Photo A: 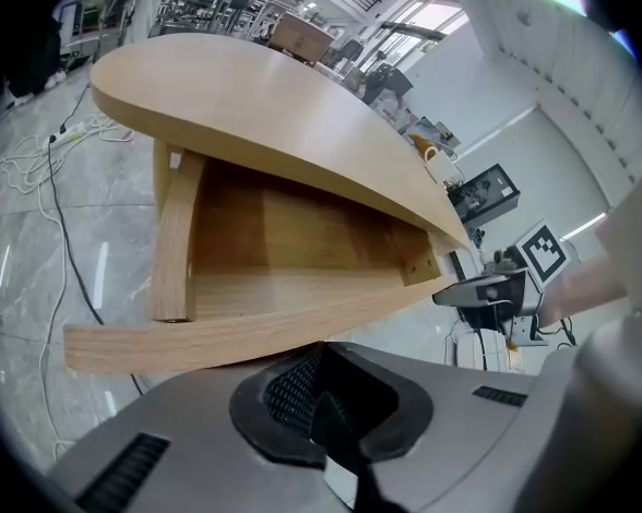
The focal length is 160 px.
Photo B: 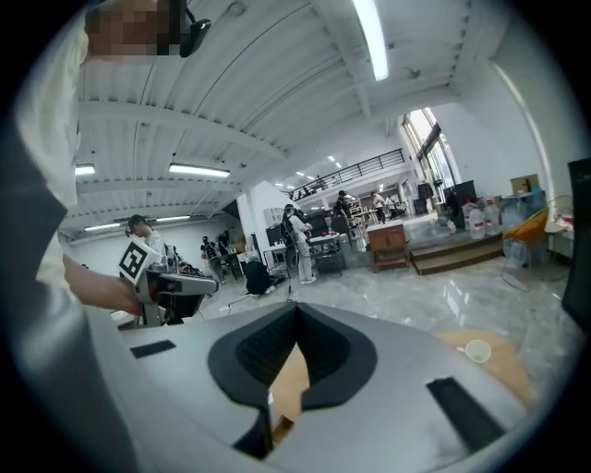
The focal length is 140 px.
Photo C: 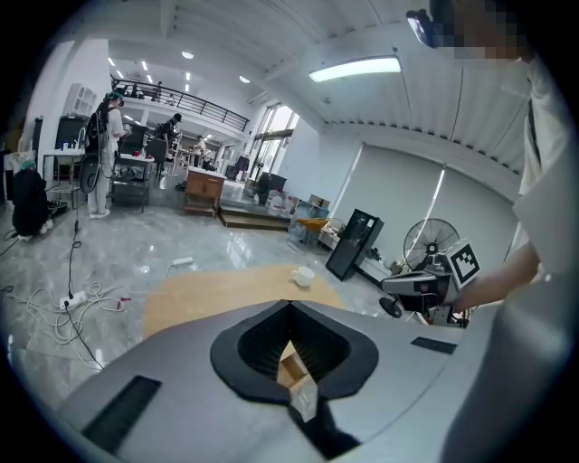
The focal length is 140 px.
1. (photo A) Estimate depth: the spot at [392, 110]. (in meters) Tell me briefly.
Along the camera's viewing axis, the spot at [392, 110] is 2.21 meters out.
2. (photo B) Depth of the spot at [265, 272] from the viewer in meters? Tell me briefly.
The spot at [265, 272] has a depth from the camera of 2.88 meters.
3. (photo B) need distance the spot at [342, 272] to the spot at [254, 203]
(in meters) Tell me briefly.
Between the spot at [342, 272] and the spot at [254, 203], the distance is 3.33 meters.
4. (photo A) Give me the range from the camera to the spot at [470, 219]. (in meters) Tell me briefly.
The range from the camera to the spot at [470, 219] is 1.39 meters.
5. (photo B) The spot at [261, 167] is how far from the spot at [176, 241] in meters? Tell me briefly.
The distance from the spot at [176, 241] to the spot at [261, 167] is 4.16 meters.
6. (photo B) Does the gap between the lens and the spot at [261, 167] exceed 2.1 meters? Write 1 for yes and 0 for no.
1
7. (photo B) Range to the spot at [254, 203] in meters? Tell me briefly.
Measured from the camera, the spot at [254, 203] is 4.40 meters away.
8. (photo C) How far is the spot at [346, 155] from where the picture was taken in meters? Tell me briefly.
The spot at [346, 155] appears at a camera distance of 3.07 meters.
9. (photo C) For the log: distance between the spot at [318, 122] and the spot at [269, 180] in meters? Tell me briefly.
The 3D distance between the spot at [318, 122] and the spot at [269, 180] comes to 2.24 meters.
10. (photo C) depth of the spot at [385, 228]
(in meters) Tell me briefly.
The spot at [385, 228] has a depth from the camera of 2.53 meters.
